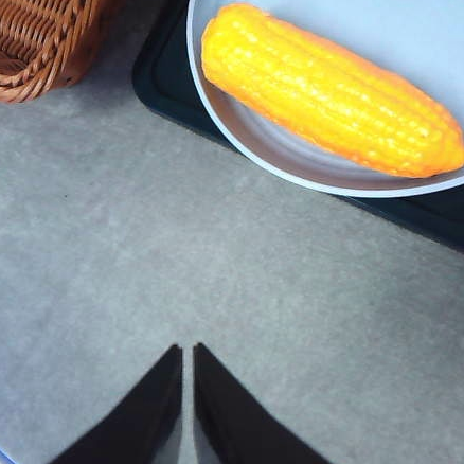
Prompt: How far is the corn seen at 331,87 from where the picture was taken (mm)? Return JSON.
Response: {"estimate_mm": 213}

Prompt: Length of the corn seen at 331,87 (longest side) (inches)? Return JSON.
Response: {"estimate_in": 5.3}

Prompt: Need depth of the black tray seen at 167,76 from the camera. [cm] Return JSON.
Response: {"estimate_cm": 28.7}

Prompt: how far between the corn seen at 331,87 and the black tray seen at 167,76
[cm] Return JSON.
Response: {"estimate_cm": 11.0}

